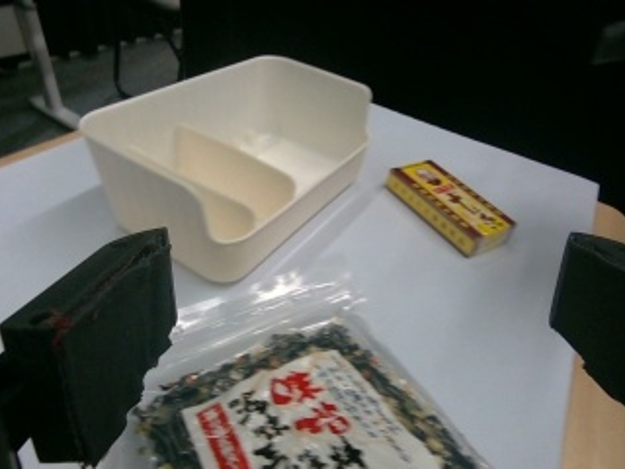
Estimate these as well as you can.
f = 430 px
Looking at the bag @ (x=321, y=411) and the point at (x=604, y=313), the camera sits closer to the point at (x=604, y=313).
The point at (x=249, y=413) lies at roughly 21.8 centimetres from the camera.
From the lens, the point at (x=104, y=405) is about 6.8 centimetres away.
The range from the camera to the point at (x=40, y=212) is 35.7 centimetres.
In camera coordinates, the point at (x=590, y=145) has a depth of 74.7 centimetres.
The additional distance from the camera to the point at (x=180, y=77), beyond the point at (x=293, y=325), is 135.8 centimetres.
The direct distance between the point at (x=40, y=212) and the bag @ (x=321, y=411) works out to 29.0 centimetres.
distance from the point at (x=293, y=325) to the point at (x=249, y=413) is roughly 8.8 centimetres
